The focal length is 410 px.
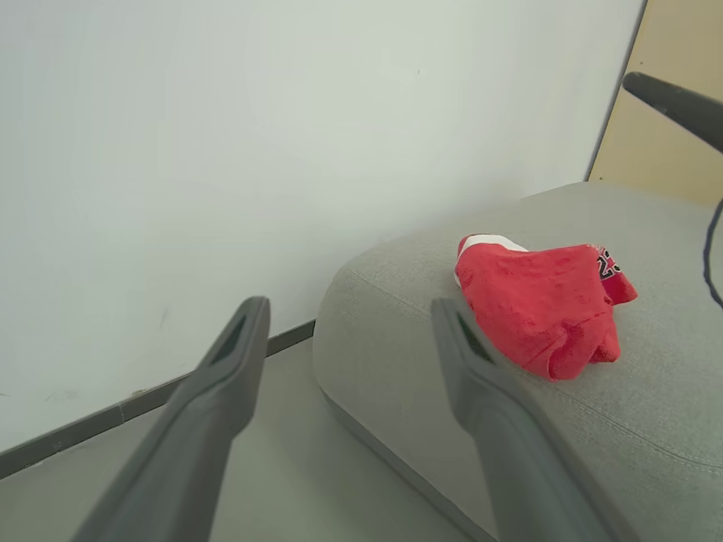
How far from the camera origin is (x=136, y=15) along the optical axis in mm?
520

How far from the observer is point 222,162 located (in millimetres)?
676

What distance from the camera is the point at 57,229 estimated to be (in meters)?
0.549

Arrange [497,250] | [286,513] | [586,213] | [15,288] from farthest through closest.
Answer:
[586,213], [286,513], [15,288], [497,250]

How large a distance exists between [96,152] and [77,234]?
0.387 ft

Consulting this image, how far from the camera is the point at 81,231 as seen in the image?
571 mm

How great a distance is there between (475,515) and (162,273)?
1.928 feet

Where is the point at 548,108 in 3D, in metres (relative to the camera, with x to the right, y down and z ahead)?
(0.627, -0.546, 1.374)

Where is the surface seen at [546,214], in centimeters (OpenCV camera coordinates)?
(35.9, -11.0, 79.5)

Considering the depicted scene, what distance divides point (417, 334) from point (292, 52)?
0.511m

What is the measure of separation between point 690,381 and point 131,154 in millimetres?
737

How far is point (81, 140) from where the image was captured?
53.2cm

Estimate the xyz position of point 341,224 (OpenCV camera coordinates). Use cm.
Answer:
(-4.5, -10.4, 91.6)

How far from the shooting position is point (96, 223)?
1.906 feet

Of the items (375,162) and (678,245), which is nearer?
(678,245)

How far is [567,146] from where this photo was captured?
5.256 ft

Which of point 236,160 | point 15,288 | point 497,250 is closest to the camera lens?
point 497,250

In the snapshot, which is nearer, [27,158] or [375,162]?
[27,158]

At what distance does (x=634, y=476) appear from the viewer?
0.357 meters

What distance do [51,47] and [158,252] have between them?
0.304 metres

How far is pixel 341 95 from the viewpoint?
78.2 centimetres

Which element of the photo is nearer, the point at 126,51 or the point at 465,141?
the point at 126,51

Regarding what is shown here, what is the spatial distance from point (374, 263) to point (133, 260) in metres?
0.377
